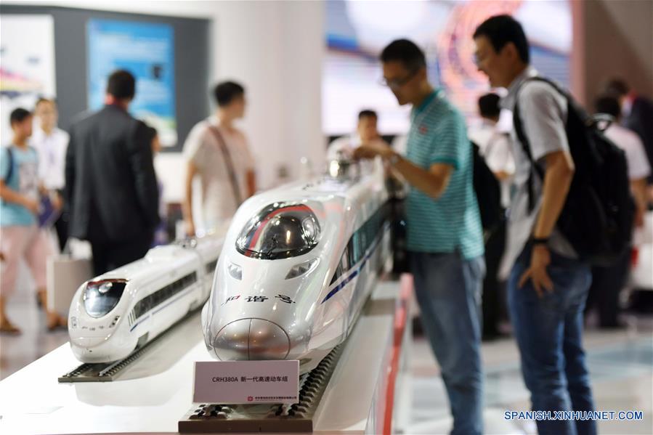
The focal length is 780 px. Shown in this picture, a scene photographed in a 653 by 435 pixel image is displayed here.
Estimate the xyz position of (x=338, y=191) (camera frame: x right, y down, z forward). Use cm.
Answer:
(4, -9, 261)

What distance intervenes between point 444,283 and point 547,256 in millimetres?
468

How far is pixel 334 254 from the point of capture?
2168 mm

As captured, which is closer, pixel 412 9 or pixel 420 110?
pixel 420 110

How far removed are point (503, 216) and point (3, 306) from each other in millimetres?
3866

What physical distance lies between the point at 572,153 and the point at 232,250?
128cm

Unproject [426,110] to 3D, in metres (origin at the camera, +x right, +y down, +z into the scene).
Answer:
(0.38, -0.41, 2.97)

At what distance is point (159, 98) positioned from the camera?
7766mm

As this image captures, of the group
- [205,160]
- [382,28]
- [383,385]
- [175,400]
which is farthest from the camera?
[382,28]

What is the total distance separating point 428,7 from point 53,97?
3.76m

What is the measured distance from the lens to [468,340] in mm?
2982

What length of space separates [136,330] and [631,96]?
6944 millimetres

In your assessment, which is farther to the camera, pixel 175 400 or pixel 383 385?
pixel 383 385

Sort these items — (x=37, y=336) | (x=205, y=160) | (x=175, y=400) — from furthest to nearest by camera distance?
(x=37, y=336), (x=205, y=160), (x=175, y=400)

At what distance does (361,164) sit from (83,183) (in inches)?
58.9

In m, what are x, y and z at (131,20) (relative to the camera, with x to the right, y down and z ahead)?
(-1.89, -1.90, 7.55)

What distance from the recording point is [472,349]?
2986mm

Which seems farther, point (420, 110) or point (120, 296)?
point (420, 110)

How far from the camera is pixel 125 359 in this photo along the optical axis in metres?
2.35

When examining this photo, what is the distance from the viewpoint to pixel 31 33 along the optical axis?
23.6ft

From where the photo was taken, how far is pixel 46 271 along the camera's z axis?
5977mm

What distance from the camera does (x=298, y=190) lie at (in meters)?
2.52

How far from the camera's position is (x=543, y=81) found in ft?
8.79
